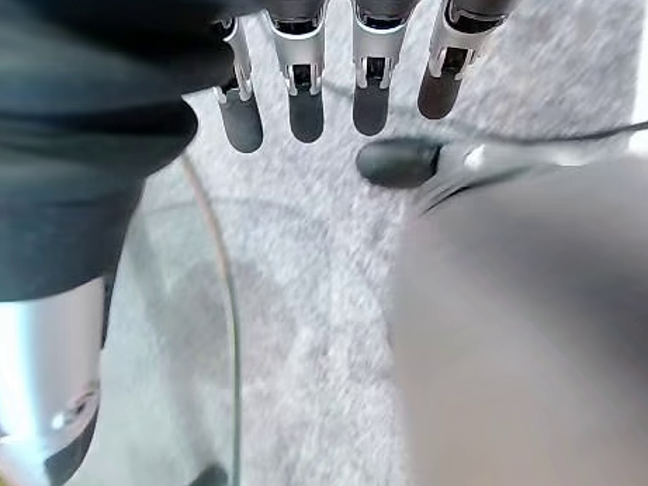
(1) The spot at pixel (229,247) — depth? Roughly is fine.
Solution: That's 0.70 m.
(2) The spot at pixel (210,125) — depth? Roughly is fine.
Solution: That's 0.66 m.
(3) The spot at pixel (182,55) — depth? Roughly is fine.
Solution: That's 0.05 m.
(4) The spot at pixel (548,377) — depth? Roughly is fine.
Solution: That's 0.12 m.
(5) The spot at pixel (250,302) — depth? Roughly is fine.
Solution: That's 0.72 m.
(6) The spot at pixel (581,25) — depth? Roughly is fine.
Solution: That's 0.57 m.
